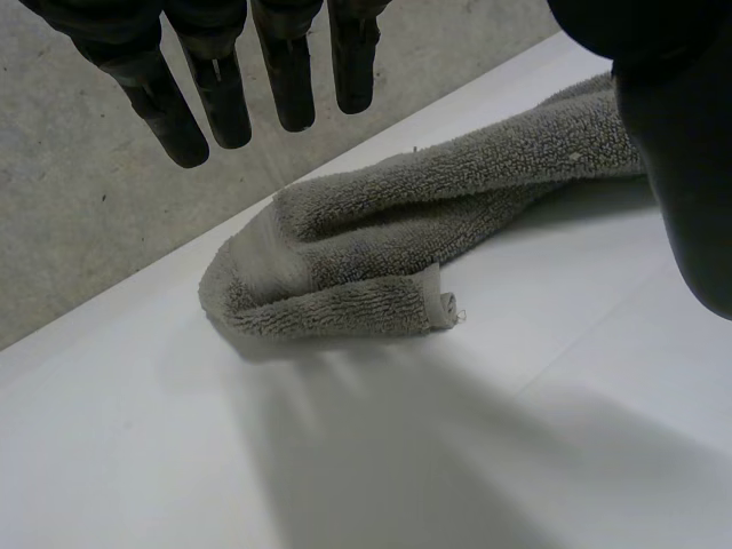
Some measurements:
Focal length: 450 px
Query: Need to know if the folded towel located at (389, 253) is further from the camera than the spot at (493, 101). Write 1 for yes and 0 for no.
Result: 0
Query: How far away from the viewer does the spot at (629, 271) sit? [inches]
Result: approx. 7.7in
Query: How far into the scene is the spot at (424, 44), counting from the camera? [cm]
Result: approx. 70.1cm
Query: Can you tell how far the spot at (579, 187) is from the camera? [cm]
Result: approx. 26.8cm
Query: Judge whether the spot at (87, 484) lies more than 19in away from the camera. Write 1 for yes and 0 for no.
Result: 0
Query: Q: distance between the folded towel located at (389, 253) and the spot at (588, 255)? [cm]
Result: approx. 9.8cm
